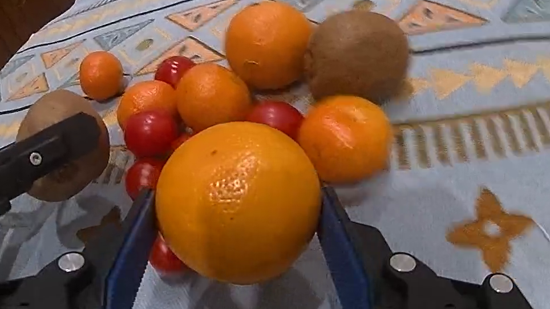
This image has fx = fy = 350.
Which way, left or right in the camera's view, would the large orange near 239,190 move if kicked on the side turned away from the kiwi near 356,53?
right

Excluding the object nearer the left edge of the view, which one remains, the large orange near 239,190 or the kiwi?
the kiwi

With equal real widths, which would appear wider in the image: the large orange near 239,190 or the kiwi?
the large orange

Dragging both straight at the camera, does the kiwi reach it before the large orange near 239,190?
no

